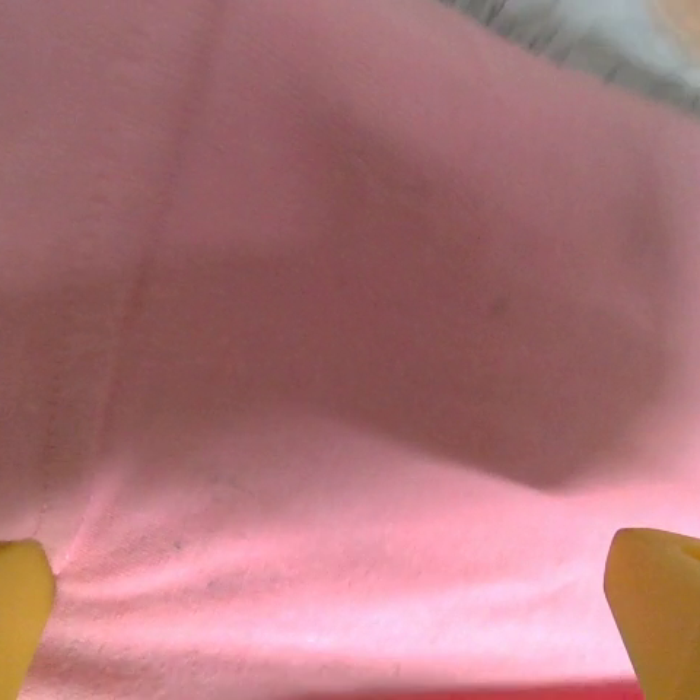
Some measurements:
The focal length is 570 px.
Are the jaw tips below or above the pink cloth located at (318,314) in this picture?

The jaw tips appear below the pink cloth located at (318,314) in the picture.

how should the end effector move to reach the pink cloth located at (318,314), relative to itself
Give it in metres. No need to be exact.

The fingertips need to go 0.00 metres to the left, 0.04 metres up and 0.02 metres forward.

